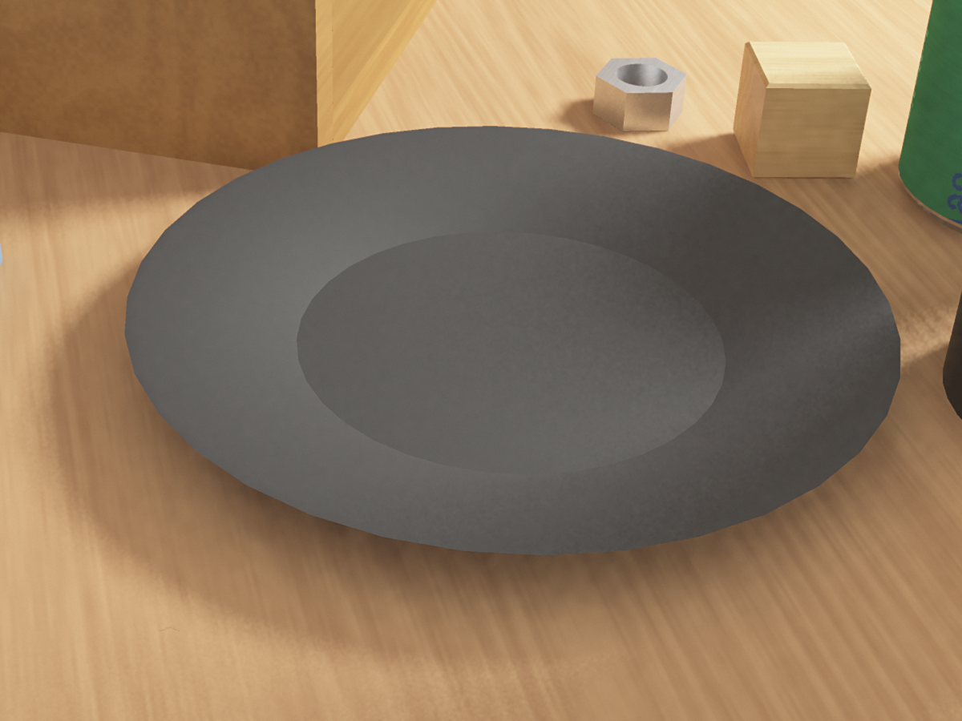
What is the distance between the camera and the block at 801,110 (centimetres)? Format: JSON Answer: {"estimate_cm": 49.1}
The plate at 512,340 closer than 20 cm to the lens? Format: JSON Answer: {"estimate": false}
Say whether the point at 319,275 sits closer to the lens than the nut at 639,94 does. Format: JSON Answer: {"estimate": true}
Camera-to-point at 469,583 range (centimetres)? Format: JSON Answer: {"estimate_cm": 35.1}
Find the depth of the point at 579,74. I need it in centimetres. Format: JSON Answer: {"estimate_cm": 56.0}
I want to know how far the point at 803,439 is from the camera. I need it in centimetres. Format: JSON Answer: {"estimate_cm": 37.5}
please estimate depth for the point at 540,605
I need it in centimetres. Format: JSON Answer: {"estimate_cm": 34.7}
